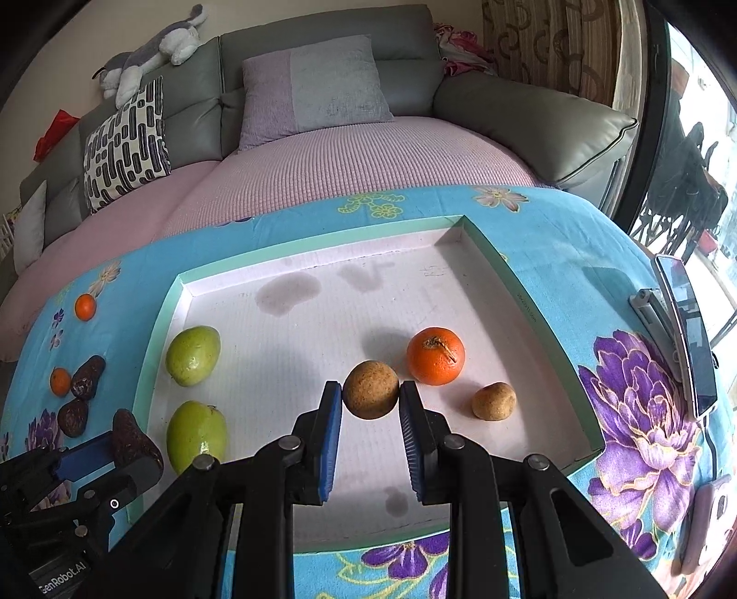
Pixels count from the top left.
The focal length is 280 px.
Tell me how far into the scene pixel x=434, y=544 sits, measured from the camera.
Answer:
11 cm
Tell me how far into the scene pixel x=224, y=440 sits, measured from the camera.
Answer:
14 cm
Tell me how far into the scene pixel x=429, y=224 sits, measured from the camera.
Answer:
24 cm
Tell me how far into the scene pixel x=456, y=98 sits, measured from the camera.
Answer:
59 cm
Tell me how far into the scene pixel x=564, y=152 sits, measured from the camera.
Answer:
34 cm
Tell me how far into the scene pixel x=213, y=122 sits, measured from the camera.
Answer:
66 cm
